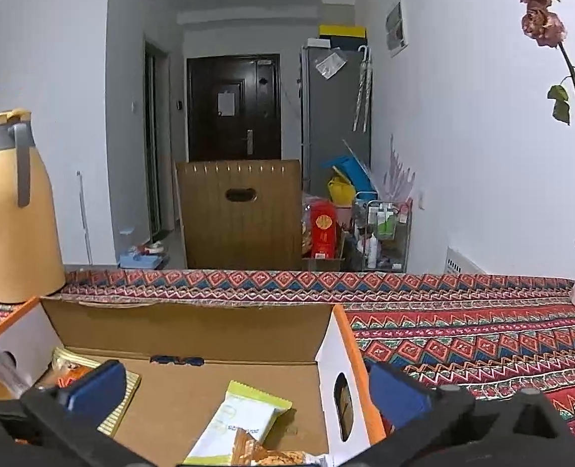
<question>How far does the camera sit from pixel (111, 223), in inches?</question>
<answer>103.6 inches</answer>
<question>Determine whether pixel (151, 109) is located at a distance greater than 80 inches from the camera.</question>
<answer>Yes</answer>
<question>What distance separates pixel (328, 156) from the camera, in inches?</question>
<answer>117.5 inches</answer>
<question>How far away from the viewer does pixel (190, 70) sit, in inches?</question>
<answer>175.8 inches</answer>
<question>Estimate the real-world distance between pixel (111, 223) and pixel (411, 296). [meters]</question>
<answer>2.589 meters</answer>
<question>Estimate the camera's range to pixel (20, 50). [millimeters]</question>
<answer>2235 millimeters</answer>
